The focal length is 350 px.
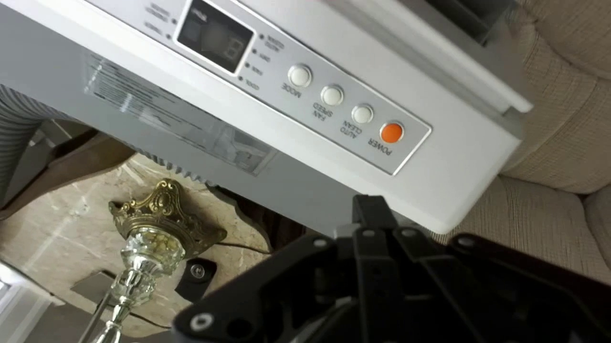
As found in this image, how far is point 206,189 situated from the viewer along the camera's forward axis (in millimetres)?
657

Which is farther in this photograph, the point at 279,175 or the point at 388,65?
the point at 279,175

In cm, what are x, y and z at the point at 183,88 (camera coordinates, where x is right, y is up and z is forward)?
(-8.2, 5.6, 23.1)

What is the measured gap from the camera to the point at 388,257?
105 mm

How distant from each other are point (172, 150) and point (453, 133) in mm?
243

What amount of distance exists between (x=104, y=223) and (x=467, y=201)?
72.9 centimetres

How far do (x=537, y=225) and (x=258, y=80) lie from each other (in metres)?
0.728

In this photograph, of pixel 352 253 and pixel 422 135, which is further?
pixel 422 135

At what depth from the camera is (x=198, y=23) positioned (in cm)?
21.0

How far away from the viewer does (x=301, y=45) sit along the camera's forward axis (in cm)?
21.9

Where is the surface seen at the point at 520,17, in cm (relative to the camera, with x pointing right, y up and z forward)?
(32.8, 24.1, 54.1)

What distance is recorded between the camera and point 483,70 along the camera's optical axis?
0.789 feet

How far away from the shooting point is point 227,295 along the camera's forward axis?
9.5 centimetres

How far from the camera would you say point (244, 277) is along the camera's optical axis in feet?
0.337

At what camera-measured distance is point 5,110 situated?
555mm

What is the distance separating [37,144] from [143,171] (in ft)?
2.070

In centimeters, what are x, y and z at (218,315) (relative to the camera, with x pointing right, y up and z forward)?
(-2.2, -3.6, 8.8)

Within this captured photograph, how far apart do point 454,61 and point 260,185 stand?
198mm

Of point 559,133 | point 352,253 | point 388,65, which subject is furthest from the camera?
point 559,133

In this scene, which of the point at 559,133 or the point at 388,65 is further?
the point at 559,133

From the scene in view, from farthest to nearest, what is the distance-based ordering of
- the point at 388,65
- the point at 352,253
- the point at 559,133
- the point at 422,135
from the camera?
1. the point at 559,133
2. the point at 422,135
3. the point at 388,65
4. the point at 352,253

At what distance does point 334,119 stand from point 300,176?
0.281ft

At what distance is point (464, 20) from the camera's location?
0.893 ft
